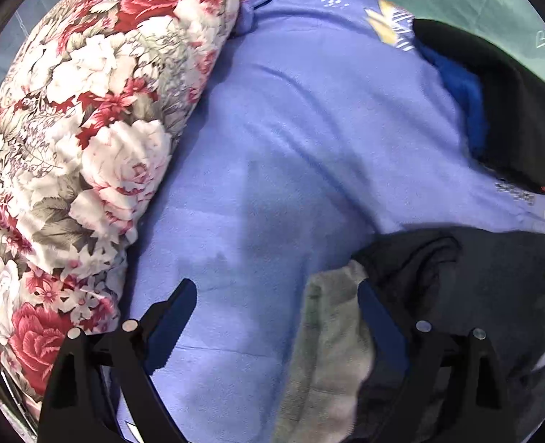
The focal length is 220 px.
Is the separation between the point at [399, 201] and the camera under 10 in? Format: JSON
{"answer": true}
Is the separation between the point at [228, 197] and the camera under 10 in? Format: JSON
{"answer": true}
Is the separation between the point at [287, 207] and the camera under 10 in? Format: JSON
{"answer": true}
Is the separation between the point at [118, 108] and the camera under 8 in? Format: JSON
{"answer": true}
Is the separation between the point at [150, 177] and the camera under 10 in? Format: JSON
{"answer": true}
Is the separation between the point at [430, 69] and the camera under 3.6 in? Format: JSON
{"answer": false}
